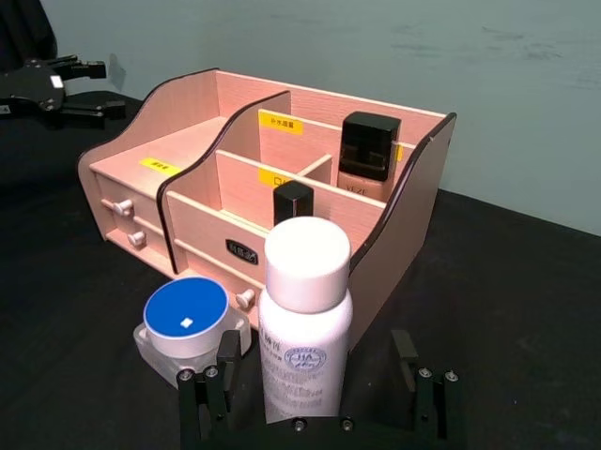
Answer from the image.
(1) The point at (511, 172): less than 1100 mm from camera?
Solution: Yes
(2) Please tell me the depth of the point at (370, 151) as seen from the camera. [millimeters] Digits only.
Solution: 263
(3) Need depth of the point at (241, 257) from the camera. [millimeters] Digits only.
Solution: 268
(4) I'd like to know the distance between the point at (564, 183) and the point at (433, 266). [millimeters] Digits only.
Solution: 196
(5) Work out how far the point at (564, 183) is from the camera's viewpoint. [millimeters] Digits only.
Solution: 407
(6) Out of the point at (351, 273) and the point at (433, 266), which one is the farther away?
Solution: point at (433, 266)
